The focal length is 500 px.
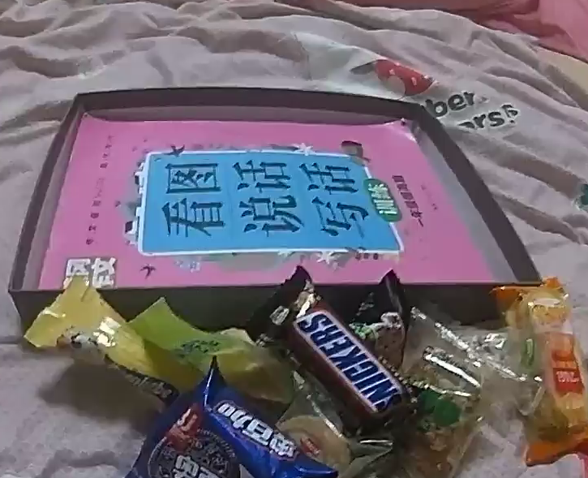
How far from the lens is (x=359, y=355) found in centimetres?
20.2

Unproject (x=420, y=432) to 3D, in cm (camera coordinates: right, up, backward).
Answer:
(5.7, -8.3, -20.4)

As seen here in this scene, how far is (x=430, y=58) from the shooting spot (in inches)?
22.69

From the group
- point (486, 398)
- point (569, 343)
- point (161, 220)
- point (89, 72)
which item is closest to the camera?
point (486, 398)

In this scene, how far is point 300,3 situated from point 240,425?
0.59 meters

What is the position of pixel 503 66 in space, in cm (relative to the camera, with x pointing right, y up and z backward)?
(27.4, 24.1, -60.1)

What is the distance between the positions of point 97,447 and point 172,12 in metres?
0.56

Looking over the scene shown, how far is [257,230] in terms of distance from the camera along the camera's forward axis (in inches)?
12.39

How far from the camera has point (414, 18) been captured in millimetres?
648

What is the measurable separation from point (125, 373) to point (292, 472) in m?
0.08

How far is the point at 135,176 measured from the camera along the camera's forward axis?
13.57 inches

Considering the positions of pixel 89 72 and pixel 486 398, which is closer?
pixel 486 398

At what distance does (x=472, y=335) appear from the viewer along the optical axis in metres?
0.24

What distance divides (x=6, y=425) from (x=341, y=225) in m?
0.23

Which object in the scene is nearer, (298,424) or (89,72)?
(298,424)

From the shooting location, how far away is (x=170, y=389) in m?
0.20

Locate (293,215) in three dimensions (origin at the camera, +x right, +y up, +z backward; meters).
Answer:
(0.000, 0.016, -0.332)

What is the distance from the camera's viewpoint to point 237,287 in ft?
0.77

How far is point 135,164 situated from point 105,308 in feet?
0.56

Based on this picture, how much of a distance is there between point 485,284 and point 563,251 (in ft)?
0.42

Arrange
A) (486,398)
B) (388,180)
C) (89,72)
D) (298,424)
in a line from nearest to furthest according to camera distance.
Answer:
(298,424) → (486,398) → (388,180) → (89,72)

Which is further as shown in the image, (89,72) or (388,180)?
(89,72)

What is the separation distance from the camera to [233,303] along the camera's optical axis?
243 mm
